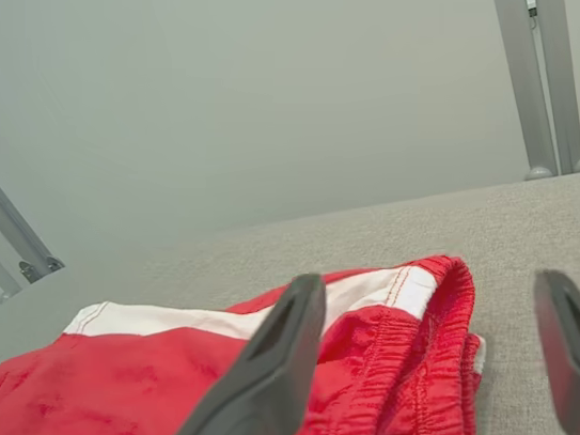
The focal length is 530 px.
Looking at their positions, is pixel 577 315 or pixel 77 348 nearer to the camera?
pixel 577 315

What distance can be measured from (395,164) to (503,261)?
1.549 feet

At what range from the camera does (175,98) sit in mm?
871

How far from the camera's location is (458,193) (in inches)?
17.41

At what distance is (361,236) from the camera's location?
425 millimetres

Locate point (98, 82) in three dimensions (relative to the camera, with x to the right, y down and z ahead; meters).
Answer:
(-0.289, -0.208, 0.915)

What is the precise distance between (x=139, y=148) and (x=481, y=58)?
581mm

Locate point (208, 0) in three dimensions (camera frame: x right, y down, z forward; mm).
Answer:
(-103, -290, 761)

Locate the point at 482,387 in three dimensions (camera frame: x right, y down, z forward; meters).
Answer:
(0.089, 0.080, 0.232)

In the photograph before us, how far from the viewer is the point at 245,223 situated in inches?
37.38

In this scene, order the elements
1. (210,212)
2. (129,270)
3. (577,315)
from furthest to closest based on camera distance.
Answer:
(210,212) > (129,270) > (577,315)

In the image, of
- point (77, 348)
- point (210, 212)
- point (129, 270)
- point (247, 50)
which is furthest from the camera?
point (210, 212)

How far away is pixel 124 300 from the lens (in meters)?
0.50

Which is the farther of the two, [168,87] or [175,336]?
[168,87]

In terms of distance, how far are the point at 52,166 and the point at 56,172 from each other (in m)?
0.01

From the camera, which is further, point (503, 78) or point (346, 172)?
point (346, 172)

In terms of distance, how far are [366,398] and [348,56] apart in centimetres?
59.4

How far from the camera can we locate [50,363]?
34.6cm

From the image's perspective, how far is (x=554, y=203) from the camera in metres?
0.35

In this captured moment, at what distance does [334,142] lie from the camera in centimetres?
79.5

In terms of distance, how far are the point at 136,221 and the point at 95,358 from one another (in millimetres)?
731

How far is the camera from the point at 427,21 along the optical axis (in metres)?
0.65

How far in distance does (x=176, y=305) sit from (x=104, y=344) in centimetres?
8.6
